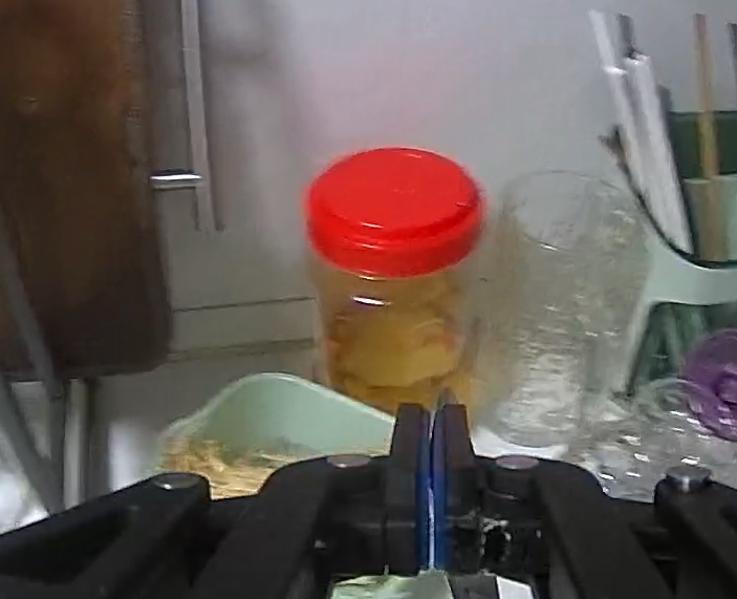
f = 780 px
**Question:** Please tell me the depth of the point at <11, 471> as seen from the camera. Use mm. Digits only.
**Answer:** 423

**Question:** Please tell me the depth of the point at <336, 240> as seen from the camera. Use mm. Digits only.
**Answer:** 387

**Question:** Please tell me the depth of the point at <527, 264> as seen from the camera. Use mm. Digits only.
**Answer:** 411

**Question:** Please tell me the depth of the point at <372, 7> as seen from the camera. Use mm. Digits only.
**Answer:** 398

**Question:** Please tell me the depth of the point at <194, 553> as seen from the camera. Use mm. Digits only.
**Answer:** 91

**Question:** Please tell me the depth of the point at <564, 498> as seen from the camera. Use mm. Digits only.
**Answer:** 95

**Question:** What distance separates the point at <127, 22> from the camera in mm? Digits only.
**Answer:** 337

